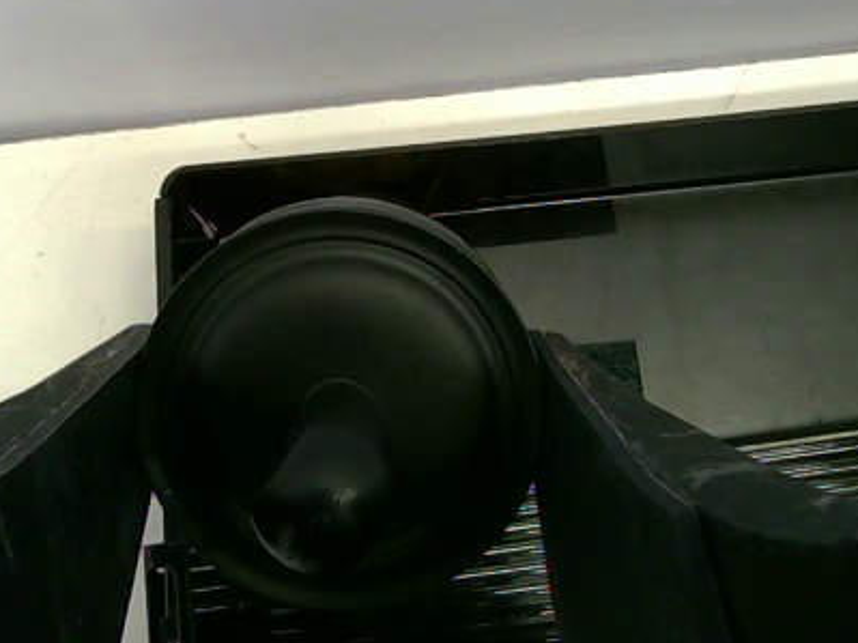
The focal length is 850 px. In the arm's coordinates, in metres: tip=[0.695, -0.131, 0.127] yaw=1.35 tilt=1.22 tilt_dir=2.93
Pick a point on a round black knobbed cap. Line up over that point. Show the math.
Round black knobbed cap: at (327, 377)
Going straight down, the gripper lands at: (344, 350)
Offset right in the image: about 0.000 m
Offset up in the image: about -0.011 m
Image right, in the arm's axes = (cos(yaw), sin(yaw)) = (cos(1.35), sin(1.35)) = (0.219, 0.976)
Image up, in the arm's axes = (-sin(yaw), cos(yaw)) = (-0.976, 0.219)
Move = offset right * image right + offset up * image up = 0.000 * (0.219, 0.976) + (-0.011) * (-0.976, 0.219) = (0.011, -0.002) m
New position = tip + move = (0.695, -0.131) + (0.011, -0.002) = (0.706, -0.133) m
Distance to move = sqrt(0.011^2 + (-0.002)^2) = 0.011 m
Lined up already (within 0.02 m)? 0.011 < 0.02, so yes
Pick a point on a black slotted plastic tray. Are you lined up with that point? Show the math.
Black slotted plastic tray: at (822, 272)
Going straight down, the gripper lands at: (344, 350)
Offset right in the image: about 0.130 m
Offset up in the image: about 0.041 m
Image right, in the arm's axes = (cos(yaw), sin(yaw)) = (cos(1.35), sin(1.35)) = (0.219, 0.976)
Image up, in the arm's axes = (-sin(yaw), cos(yaw)) = (-0.976, 0.219)
Move = offset right * image right + offset up * image up = 0.130 * (0.219, 0.976) + 0.041 * (-0.976, 0.219) = (-0.012, 0.136) m
New position = tip + move = (0.695, -0.131) + (-0.012, 0.136) = (0.683, 0.005) m
Distance to move = sqrt((-0.012)^2 + 0.136^2) = 0.137 m
Lined up (within 0.02 m)? 0.137 >= 0.02, so no
